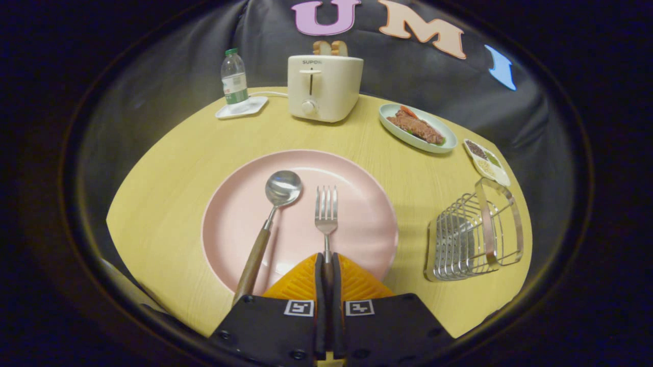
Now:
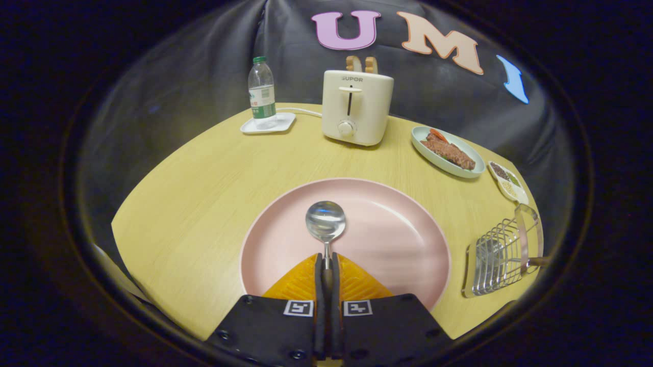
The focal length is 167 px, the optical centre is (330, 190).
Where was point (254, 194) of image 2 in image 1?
[224, 172]
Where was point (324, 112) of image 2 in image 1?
[289, 94]
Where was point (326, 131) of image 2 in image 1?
[291, 110]
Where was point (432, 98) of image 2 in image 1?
[408, 78]
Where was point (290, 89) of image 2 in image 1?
[267, 74]
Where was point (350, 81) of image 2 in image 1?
[311, 64]
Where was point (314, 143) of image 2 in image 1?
[281, 122]
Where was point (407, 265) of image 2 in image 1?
[358, 232]
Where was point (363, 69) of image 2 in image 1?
[330, 52]
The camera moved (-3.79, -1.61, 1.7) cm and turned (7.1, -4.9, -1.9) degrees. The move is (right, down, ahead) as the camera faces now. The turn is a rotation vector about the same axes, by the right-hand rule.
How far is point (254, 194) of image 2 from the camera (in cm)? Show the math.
Match in image 1: (224, 172)
Lens distortion: too large to triangulate
Estimated depth ≈ 22.7 cm
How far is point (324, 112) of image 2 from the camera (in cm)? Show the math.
Match in image 1: (289, 94)
Lens distortion: too large to triangulate
Estimated depth ≈ 28.9 cm
